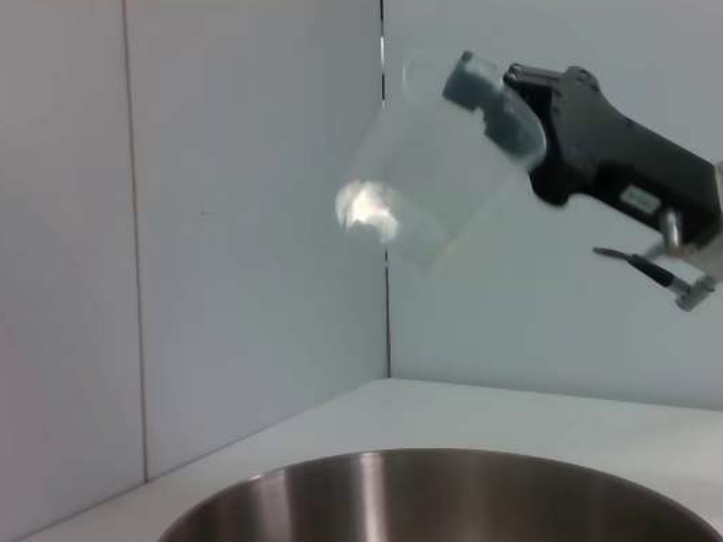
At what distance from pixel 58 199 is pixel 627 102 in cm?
57.2

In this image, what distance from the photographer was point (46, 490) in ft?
1.913

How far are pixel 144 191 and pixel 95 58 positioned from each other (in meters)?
0.105

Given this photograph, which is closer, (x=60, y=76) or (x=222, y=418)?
(x=60, y=76)

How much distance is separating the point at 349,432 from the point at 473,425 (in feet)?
0.385

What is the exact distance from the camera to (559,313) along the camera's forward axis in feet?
3.029

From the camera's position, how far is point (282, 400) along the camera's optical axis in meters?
0.830

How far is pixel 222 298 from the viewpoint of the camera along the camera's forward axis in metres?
0.749

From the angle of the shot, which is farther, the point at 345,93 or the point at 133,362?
the point at 345,93

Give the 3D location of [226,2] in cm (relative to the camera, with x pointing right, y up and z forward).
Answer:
(-11.9, 23.9, 74.7)

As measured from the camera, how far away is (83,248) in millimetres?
608

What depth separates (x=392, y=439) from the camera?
76.1 centimetres

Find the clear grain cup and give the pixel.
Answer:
(431, 186)

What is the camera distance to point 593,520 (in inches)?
15.56

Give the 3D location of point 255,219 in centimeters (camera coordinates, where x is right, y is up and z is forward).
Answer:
(-9.9, 4.8, 79.1)

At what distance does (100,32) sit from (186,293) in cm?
21.7

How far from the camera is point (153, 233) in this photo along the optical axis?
0.671m

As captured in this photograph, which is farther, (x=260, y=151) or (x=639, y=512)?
(x=260, y=151)
